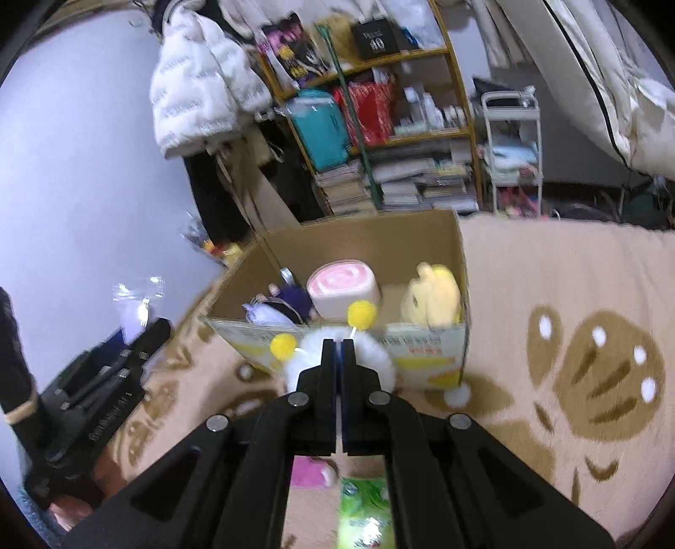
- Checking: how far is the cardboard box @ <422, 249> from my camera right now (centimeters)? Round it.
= 28
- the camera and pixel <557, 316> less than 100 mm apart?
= no
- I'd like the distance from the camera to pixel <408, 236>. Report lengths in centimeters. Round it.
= 27
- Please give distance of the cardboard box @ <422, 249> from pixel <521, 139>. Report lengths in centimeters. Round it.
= 90
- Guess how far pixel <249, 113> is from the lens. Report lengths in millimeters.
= 811
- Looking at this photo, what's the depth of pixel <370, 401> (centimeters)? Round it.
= 8
